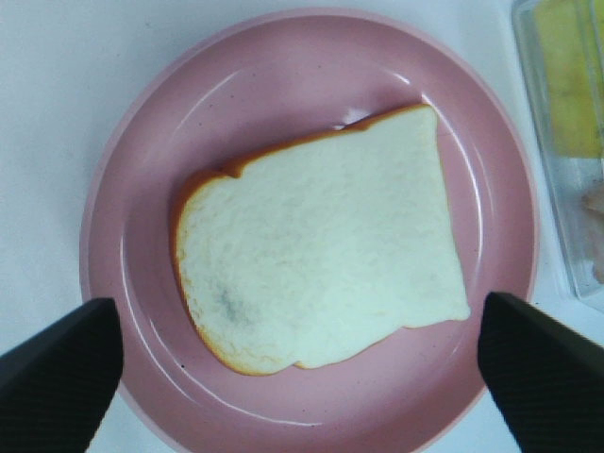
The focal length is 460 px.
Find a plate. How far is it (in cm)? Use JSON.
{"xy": [281, 75], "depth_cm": 21.4}
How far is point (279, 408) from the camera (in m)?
0.230
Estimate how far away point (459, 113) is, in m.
0.228
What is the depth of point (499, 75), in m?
0.254
